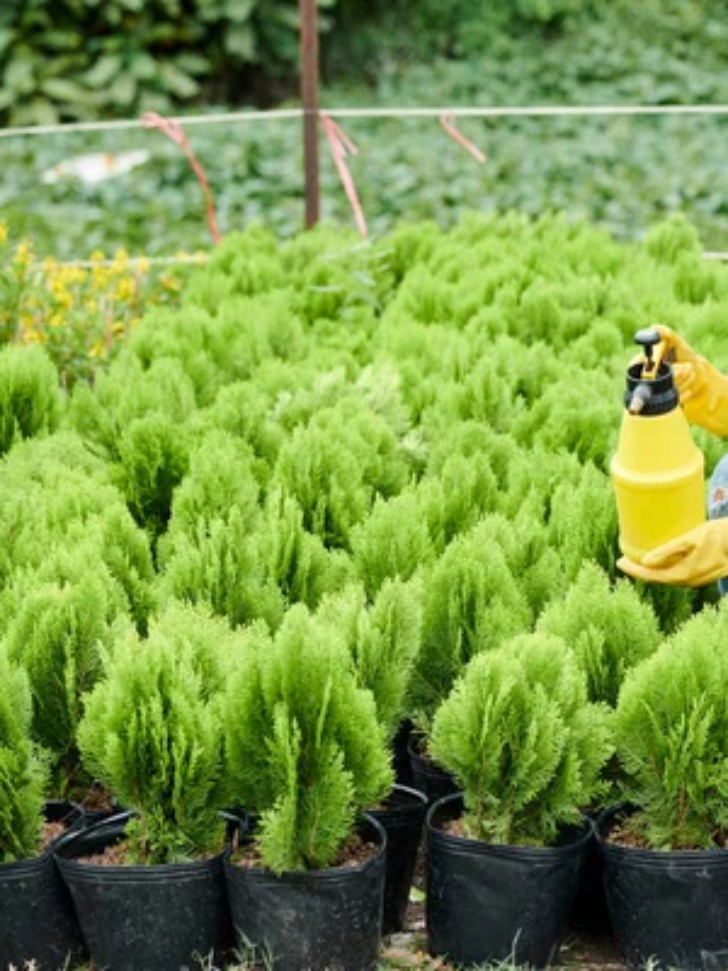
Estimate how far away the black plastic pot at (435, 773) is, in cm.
382.4
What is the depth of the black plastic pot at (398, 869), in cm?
359.6
